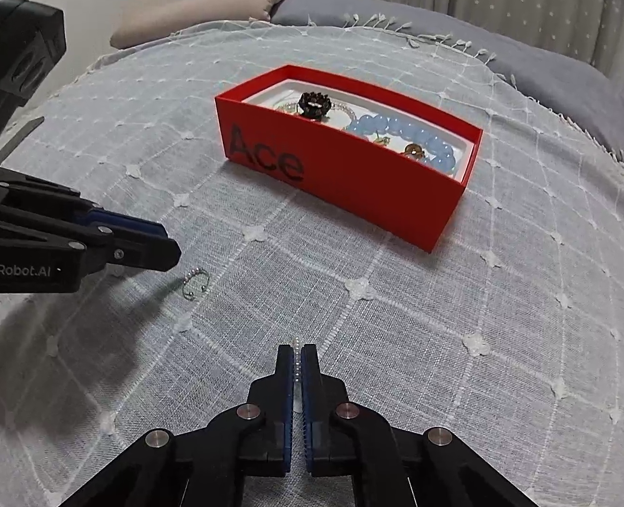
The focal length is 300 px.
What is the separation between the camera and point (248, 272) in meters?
0.166

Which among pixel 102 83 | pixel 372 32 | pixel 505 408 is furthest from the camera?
pixel 372 32

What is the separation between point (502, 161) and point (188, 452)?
0.348m

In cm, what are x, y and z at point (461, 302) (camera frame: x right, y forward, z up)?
(8.8, 15.7, -2.7)

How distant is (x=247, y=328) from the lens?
0.476 feet

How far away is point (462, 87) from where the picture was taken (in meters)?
0.409

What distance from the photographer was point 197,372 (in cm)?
12.9

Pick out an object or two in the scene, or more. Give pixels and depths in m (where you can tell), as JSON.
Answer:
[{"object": "bedspread", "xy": [441, 323], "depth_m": 0.148}, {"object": "small bead ring", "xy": [297, 361]}]

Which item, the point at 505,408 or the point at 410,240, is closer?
the point at 505,408

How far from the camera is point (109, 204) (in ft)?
0.657

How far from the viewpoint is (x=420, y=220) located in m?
0.167

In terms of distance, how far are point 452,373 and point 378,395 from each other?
1.63 inches

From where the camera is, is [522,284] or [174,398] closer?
[174,398]

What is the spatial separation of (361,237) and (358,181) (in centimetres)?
3.6

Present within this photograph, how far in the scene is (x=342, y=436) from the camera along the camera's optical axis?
72mm

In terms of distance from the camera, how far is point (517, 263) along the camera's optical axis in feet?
0.583

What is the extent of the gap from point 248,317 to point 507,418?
151mm

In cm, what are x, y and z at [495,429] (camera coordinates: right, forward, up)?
(9.6, 11.1, -8.7)
